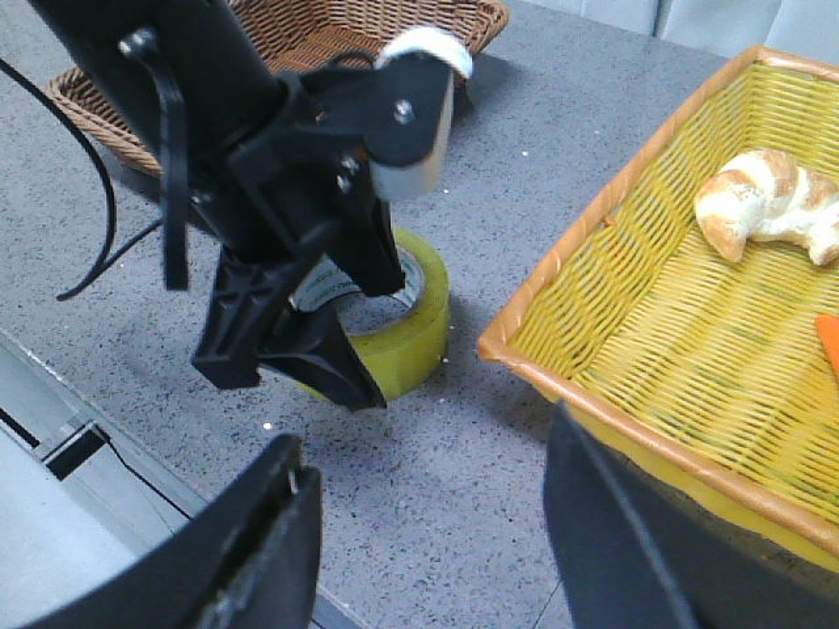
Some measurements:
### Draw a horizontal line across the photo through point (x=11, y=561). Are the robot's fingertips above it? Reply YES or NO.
YES.

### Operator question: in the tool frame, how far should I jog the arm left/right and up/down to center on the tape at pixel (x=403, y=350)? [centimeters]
Left: 1 cm, then down: 8 cm.

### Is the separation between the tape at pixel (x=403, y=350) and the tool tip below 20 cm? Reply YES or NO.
NO.

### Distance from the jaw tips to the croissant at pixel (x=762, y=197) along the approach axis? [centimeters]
32 cm.

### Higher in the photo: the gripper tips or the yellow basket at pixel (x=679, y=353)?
The yellow basket at pixel (x=679, y=353).

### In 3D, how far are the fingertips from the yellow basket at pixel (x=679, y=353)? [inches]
12 in.

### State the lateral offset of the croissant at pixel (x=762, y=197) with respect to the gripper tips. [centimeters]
Right: 22 cm.

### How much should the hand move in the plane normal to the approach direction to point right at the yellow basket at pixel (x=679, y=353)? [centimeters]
Right: 15 cm, then down: 9 cm.

